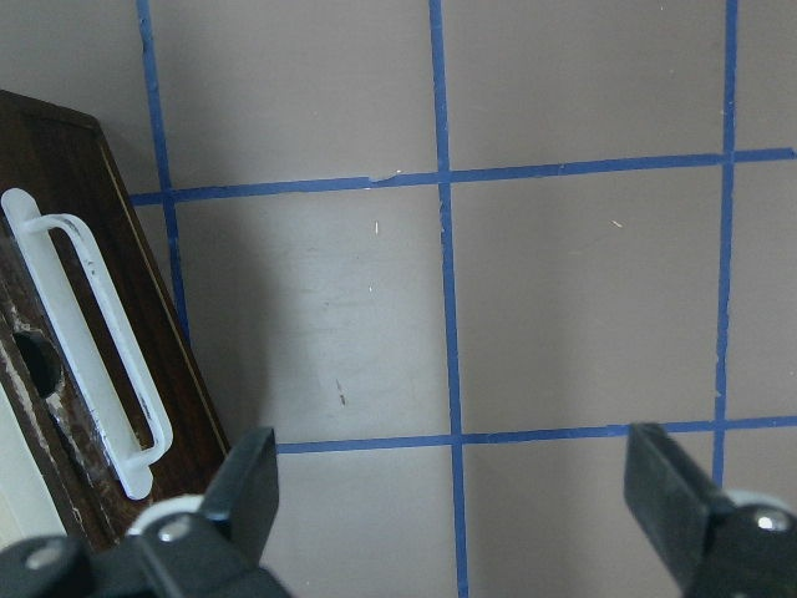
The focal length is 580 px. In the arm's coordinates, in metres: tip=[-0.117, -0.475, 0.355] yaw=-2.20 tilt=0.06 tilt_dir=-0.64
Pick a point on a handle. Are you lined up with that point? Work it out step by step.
Handle: at (87, 341)
Going straight down, the gripper lands at: (430, 283)
Error right in the picture ~ -0.216 m
Error up in the picture ~ -0.015 m
Picture right, in the arm's axes = (cos(yaw), sin(yaw)) = (cos(-2.20), sin(-2.20)) = (-0.589, -0.808)
Picture up, in the arm's axes = (-sin(yaw), cos(yaw)) = (0.808, -0.589)
Move = error right * picture right + error up * picture up = -0.216 * (-0.589, -0.808) + (-0.015) * (0.808, -0.589) = (0.115, 0.183) m
Goal = tip + move = (-0.117, -0.475) + (0.115, 0.183) = (-0.002, -0.292) m
Distance to move = sqrt(0.115**2 + 0.183**2) = 0.216 m
Lined up (within 0.02 m)? 0.216 >= 0.02, so no
